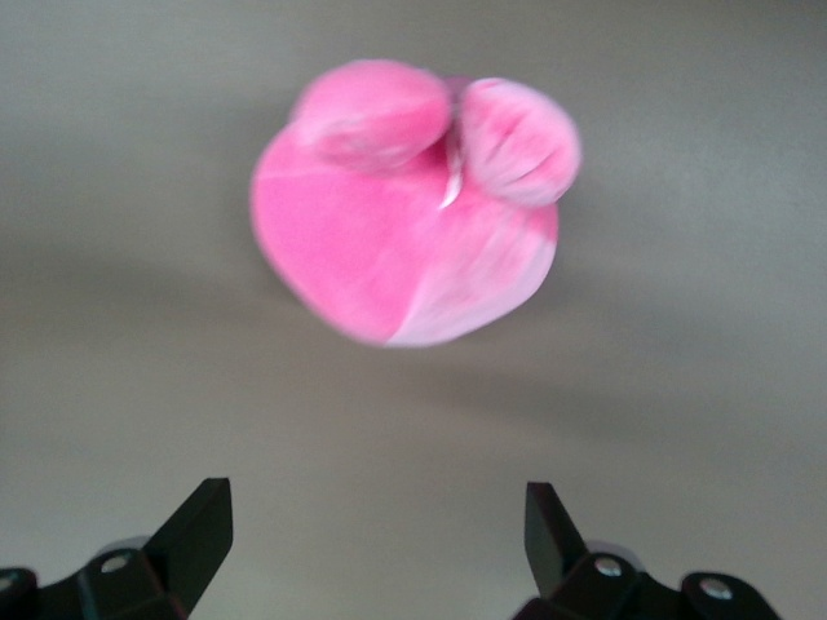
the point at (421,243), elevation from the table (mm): 153
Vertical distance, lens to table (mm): 380
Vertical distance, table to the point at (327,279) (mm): 121
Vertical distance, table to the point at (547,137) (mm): 191
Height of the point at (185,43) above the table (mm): 0
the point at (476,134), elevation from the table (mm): 178
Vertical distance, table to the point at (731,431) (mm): 0
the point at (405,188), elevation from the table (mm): 154
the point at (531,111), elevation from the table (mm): 188
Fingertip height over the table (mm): 241
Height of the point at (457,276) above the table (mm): 145
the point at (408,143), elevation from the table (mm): 183
